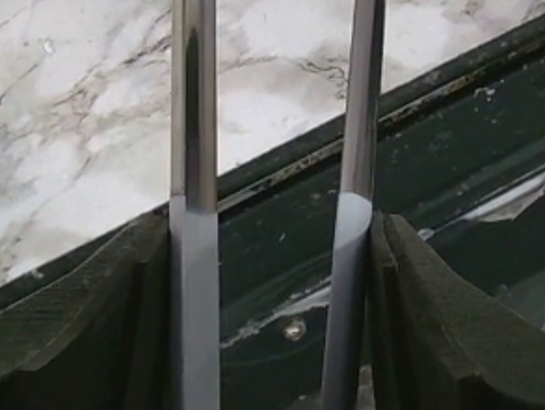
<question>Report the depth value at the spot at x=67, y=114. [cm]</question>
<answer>30.2 cm.</answer>
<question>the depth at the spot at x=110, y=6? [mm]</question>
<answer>283 mm.</answer>
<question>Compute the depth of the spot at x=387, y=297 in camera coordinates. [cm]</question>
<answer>11.4 cm.</answer>
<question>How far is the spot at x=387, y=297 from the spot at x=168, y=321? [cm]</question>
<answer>4.3 cm.</answer>
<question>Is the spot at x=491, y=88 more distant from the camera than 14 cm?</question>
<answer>Yes.</answer>
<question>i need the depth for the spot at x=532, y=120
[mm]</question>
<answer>359 mm.</answer>
